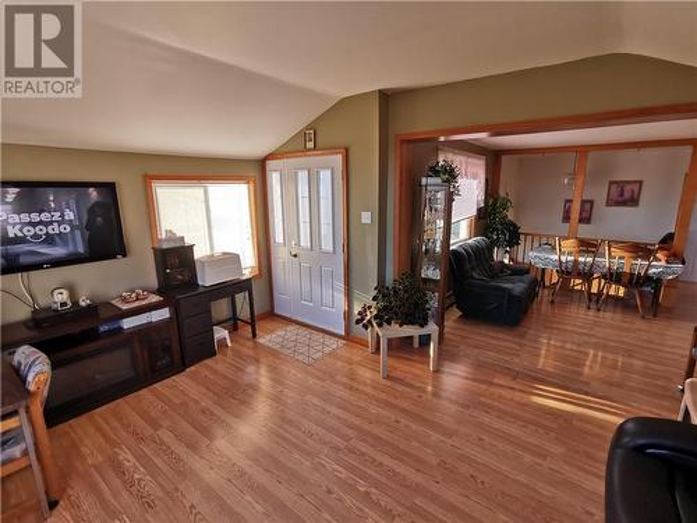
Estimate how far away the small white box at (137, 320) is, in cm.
280.1
